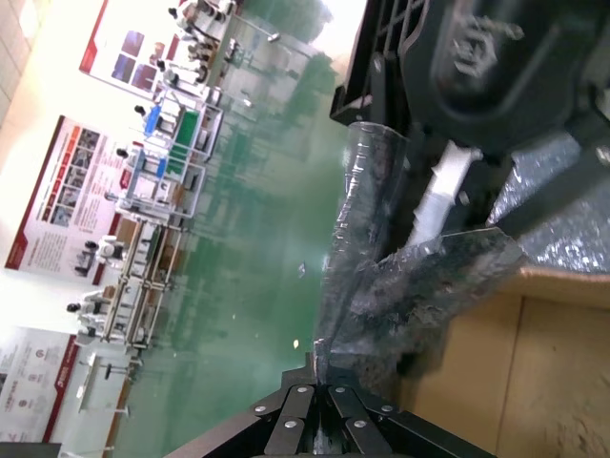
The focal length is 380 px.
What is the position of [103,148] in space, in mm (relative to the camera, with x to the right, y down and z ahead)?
(-3504, -1388, 6536)

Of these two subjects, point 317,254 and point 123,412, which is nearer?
point 317,254

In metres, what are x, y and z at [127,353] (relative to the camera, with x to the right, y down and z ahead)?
(-2.884, 2.074, 6.109)

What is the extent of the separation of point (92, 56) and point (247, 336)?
19.734 ft

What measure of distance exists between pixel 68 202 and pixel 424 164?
7373mm

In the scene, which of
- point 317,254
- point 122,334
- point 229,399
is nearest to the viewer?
point 317,254

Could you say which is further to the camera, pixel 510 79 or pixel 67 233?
pixel 67 233

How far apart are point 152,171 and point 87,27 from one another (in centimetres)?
296.6

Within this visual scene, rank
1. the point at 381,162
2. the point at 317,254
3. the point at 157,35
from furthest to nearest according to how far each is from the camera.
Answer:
the point at 157,35 → the point at 317,254 → the point at 381,162

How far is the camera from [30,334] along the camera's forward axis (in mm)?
5900

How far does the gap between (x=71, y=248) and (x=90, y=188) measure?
3.524ft

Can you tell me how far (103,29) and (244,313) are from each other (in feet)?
19.950

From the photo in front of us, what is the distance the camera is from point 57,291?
626.6cm

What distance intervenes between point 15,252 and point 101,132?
2.432m

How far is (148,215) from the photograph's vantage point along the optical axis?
600.0 centimetres

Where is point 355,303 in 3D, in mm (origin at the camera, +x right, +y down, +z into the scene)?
(25, 36, 175)

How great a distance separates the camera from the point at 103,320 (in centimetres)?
591.2

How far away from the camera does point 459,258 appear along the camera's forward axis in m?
0.178

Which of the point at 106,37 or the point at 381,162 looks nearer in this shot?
the point at 381,162

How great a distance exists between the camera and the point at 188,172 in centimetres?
625.4

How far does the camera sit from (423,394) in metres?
0.474

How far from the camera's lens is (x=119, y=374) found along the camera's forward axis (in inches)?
238.07

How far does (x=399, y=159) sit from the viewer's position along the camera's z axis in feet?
0.608
